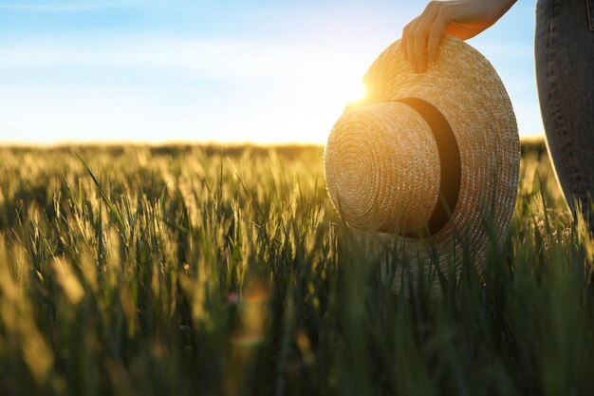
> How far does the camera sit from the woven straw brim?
about 1.31m
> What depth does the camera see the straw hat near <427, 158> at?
about 1.28m
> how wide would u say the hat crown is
about 0.19m
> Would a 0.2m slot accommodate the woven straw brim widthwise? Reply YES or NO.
NO
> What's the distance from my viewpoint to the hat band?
about 1.29m
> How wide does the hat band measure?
about 0.03m
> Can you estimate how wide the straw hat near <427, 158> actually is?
about 0.36m
